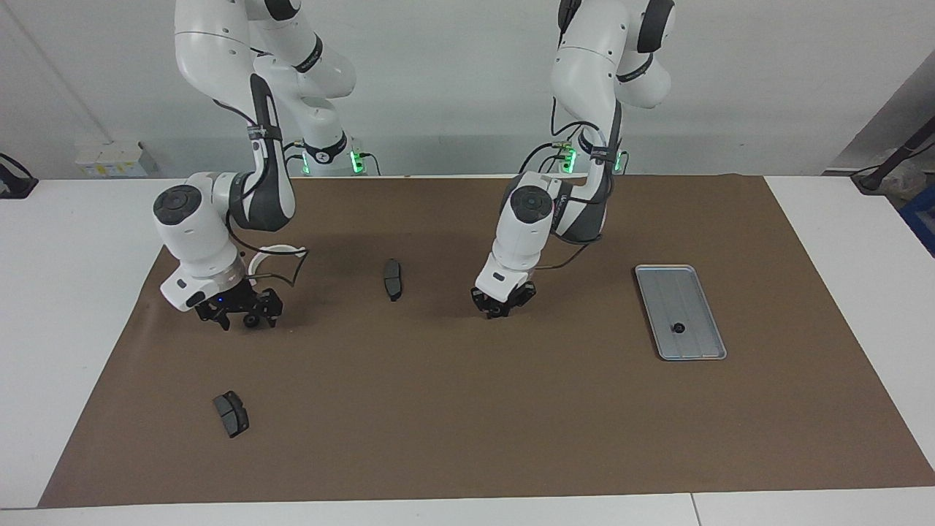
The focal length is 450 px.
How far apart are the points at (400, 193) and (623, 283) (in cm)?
61.5
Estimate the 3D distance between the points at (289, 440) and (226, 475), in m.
0.115
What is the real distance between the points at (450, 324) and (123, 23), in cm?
151.5
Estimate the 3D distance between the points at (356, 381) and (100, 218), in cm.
81.9
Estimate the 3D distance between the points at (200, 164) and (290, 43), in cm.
125.2
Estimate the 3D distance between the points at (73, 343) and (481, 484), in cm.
88.0
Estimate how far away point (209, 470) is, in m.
0.798
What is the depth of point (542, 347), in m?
0.949
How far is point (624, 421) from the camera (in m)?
0.860
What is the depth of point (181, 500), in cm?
77.2
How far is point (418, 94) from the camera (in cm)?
174.2
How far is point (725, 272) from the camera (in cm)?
107.2
